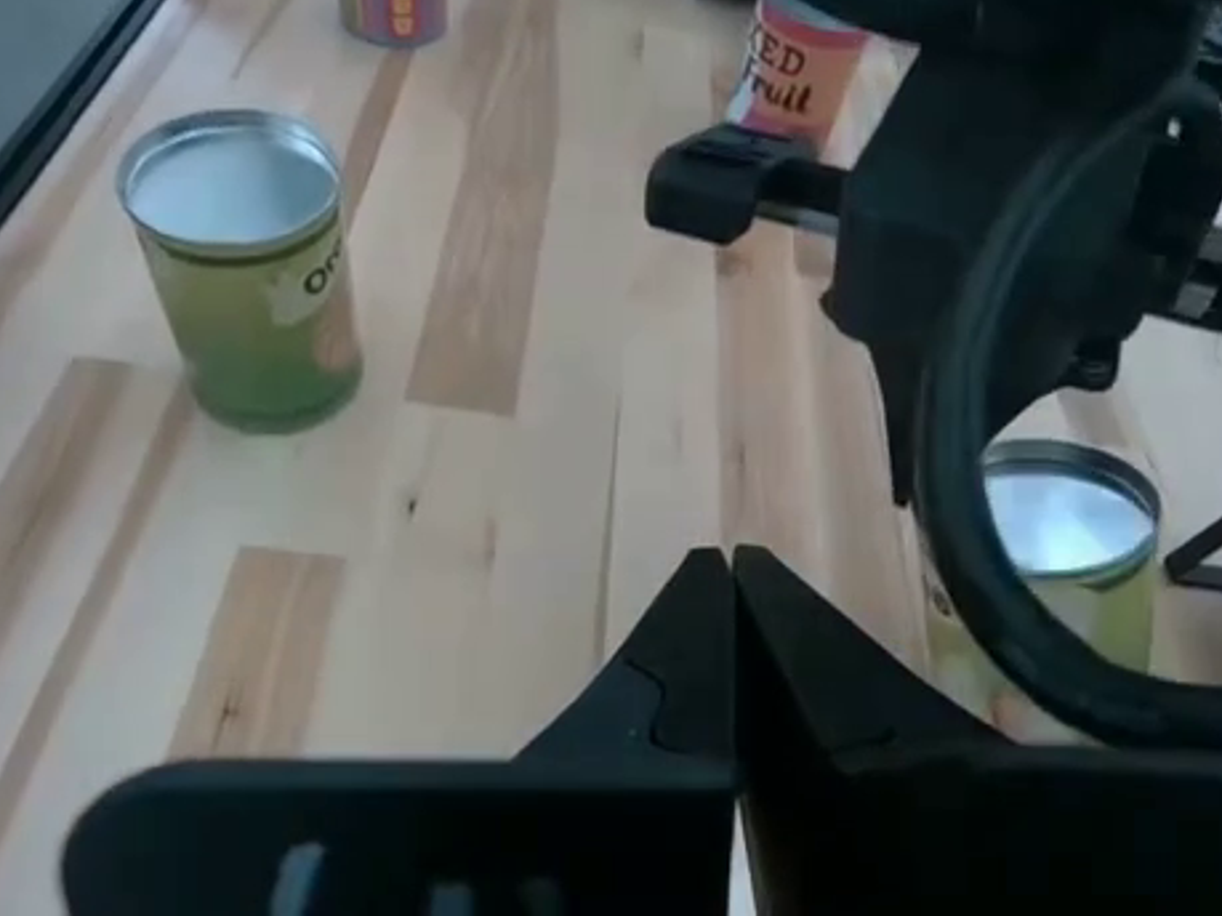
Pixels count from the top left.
Q: How wide is the green can at 230,174, for grasping purposes?
A. 6.3 cm B. 4.1 cm
A: A
Q: Next: overall length of the green can at 230,174.
A. 11.3 cm B. 18.6 cm
A: A
